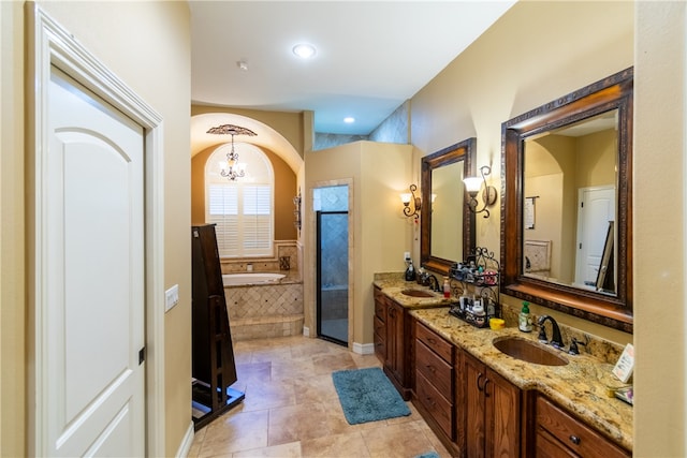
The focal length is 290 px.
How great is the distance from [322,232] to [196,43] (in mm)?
2514

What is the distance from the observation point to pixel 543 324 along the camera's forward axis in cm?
177

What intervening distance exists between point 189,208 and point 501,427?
95.7 inches

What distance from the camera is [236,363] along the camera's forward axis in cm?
337

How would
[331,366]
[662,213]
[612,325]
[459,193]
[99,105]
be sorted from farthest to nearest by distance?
[331,366] > [459,193] > [612,325] > [99,105] > [662,213]

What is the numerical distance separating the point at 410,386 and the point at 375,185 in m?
2.24

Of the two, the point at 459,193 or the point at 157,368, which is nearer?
the point at 157,368

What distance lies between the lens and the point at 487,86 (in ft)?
7.81

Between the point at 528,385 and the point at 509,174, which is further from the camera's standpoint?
the point at 509,174

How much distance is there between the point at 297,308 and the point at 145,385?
2941 mm

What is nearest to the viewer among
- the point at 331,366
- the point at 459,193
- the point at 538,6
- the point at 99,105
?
the point at 99,105

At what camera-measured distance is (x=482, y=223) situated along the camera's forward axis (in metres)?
2.46

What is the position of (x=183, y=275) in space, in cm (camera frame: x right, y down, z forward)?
(-113, 32, 201)

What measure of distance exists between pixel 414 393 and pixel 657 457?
2.06 metres

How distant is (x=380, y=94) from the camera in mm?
3686

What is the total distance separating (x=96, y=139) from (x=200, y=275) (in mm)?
1565

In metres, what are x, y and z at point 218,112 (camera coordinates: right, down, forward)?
(-1.75, -1.64, 3.99)

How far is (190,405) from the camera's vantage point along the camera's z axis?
215 cm

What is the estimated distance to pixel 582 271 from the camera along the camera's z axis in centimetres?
165

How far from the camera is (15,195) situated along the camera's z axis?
73cm

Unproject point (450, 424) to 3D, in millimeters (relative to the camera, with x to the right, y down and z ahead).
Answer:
(740, 1353, 1975)

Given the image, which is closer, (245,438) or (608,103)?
(608,103)

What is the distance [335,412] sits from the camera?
247cm
